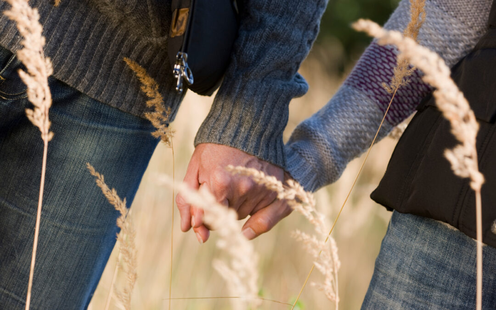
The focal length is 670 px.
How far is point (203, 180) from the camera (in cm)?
67.1
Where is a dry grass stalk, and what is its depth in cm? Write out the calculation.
Pixel: (161, 130)
Edges: (142, 67), (169, 307)
Apparent size = √((169 - 142)² + (307 - 67)²) = 242 px
Actual size ≈ 23.0 cm
Depth = focal length · actual size / apparent size = 670 · 23.0 / 242 = 63.7 cm
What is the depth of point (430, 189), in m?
0.554
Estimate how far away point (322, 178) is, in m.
0.758
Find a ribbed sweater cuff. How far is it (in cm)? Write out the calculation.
Pixel: (251, 118)
Edges: (196, 136), (305, 91)
Apparent size = √((305 - 196)² + (136 - 91)²) = 118 px
Actual size ≈ 12.1 cm
Depth = focal length · actual size / apparent size = 670 · 12.1 / 118 = 68.7 cm
